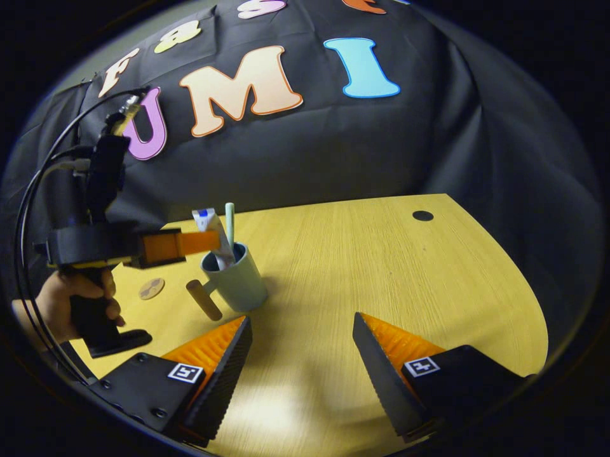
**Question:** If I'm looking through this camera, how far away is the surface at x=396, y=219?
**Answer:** 46.2 centimetres

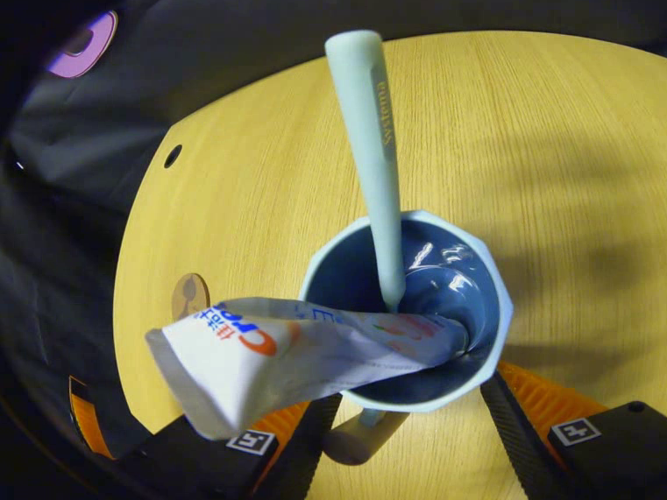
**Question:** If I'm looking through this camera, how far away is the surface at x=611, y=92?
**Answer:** 13.0 centimetres

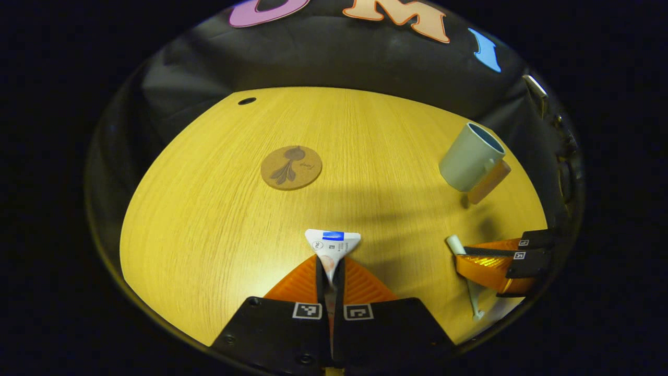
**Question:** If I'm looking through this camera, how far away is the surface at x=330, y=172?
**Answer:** 21.3 centimetres

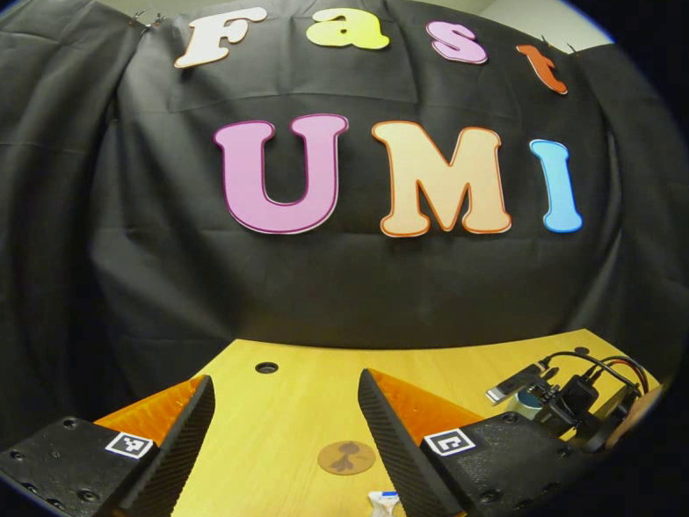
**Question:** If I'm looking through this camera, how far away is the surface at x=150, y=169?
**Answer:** 59.5 centimetres

